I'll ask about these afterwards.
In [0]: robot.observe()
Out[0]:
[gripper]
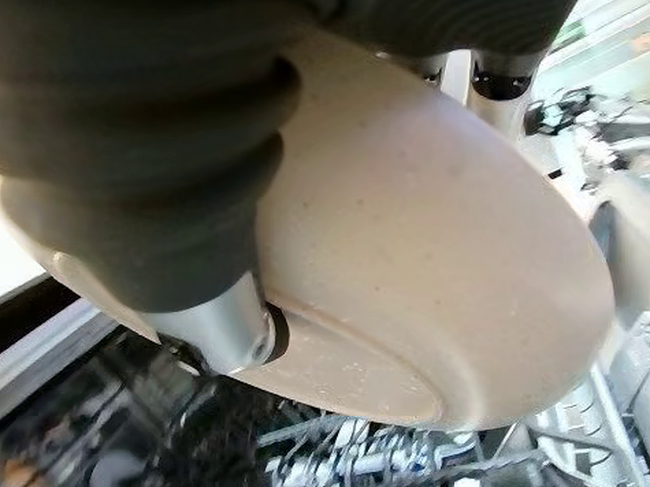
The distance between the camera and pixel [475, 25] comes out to 8 centimeters.
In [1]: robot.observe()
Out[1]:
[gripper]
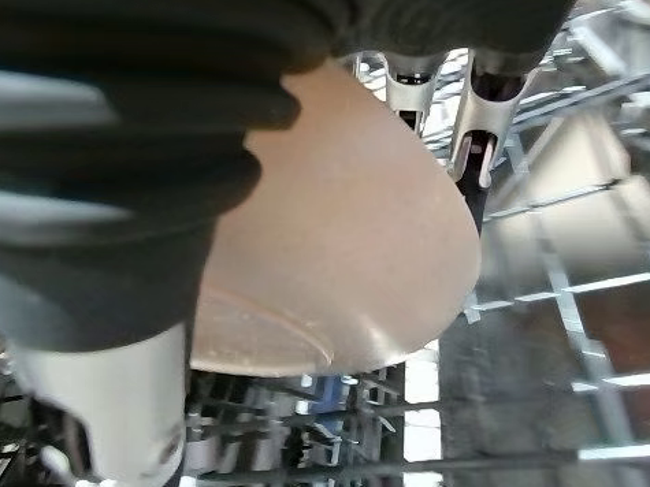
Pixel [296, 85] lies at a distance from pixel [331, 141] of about 1 centimeter.
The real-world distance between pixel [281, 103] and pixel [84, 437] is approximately 6 centimeters.
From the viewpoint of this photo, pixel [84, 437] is 7 centimeters away.
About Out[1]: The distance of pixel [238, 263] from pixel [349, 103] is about 4 centimeters.
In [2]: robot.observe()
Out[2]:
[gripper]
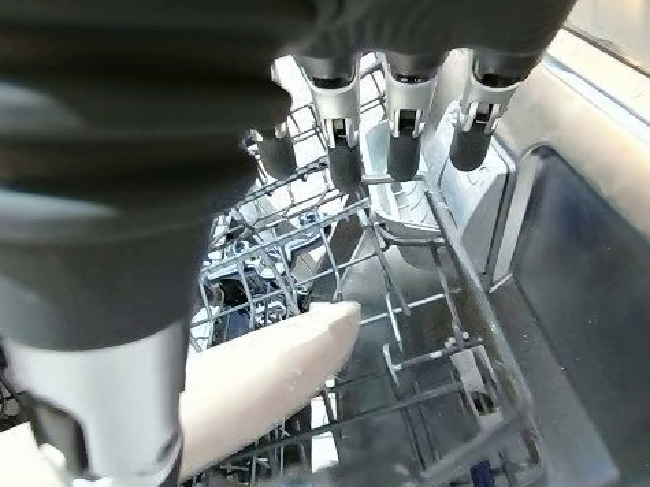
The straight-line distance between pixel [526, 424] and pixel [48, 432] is 14 centimeters.
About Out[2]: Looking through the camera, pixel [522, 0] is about 7 centimeters away.
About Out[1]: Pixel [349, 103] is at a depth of 8 centimeters.
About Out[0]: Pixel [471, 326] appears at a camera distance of 9 centimeters.
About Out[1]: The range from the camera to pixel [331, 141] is 8 centimeters.
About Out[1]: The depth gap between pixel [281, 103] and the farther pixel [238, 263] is 3 centimeters.
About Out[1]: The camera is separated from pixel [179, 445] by 8 centimeters.
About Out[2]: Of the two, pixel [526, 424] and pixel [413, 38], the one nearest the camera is pixel [413, 38].
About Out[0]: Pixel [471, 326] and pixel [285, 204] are 5 centimeters apart.
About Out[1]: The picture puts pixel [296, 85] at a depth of 7 centimeters.
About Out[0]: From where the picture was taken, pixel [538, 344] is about 10 centimeters away.
